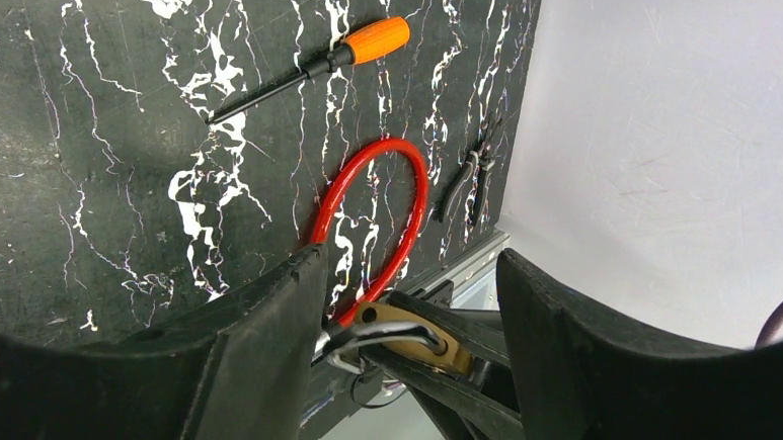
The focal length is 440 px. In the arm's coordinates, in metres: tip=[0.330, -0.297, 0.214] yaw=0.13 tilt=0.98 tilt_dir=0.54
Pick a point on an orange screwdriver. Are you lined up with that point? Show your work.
Orange screwdriver: at (381, 37)
Spot straight below the gripper: (135, 127)
Gap right in the picture ~ 0.188 m
Gap up in the picture ~ 0.025 m
Picture right, in the arm's axes = (cos(yaw), sin(yaw)) = (cos(0.13), sin(0.13)) = (0.992, 0.130)
Picture up, in the arm's axes = (-sin(yaw), cos(yaw)) = (-0.130, 0.992)
Move = gap right * picture right + gap up * picture up = 0.188 * (0.992, 0.130) + 0.025 * (-0.130, 0.992) = (0.183, 0.049) m
Target = tip + move = (0.330, -0.297) + (0.183, 0.049) = (0.513, -0.248) m
Distance to move = sqrt(0.183**2 + 0.049**2) = 0.189 m
Lined up (within 0.02 m)? 0.189 >= 0.02, so no
